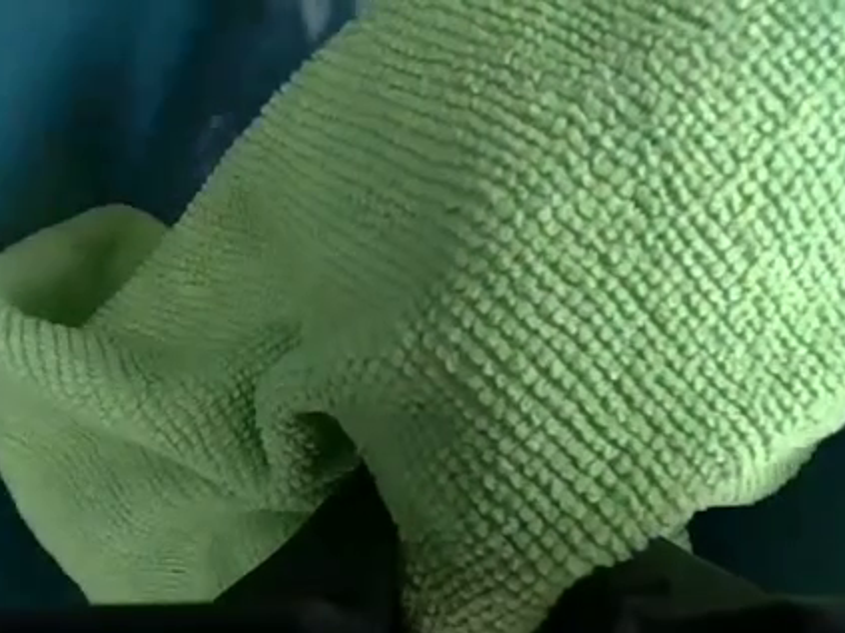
Q1. how far sideways is the lime green towel at <588, 260> from the tool tip
A1. Right: 1cm.

